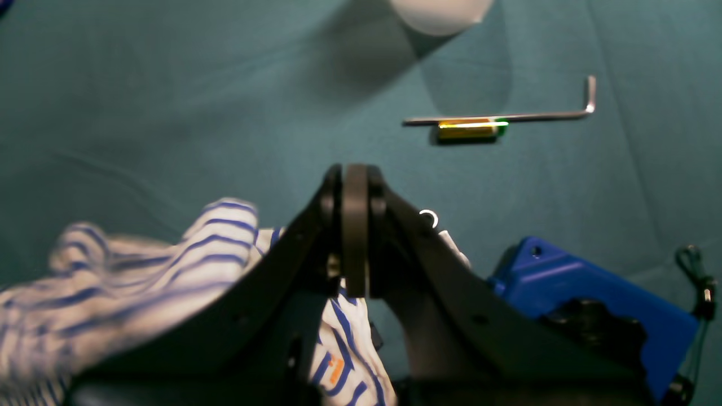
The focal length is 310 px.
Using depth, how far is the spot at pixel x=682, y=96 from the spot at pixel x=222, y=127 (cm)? 35 centimetres
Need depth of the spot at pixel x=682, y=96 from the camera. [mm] 228 millimetres
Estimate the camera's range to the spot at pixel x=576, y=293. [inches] 8 inches
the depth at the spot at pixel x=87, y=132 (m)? 0.25 metres
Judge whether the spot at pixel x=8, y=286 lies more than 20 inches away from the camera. nope
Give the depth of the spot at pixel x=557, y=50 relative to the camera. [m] 0.23 metres
